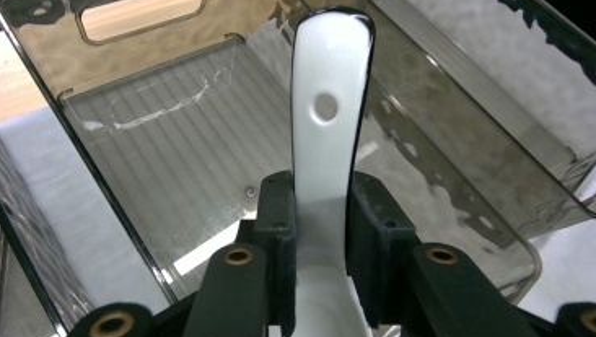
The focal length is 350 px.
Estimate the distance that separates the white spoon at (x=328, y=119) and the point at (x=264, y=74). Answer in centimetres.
I'd say 21.2 cm.
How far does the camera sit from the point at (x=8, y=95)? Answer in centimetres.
Depth: 22.7 cm.
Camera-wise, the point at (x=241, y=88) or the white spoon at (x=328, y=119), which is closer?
Going with the white spoon at (x=328, y=119).
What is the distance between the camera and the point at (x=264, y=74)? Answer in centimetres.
Roughly 28.5 cm.
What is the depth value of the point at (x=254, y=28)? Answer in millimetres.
Approximately 280 mm.
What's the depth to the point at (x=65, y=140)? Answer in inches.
It's about 8.7 in away.
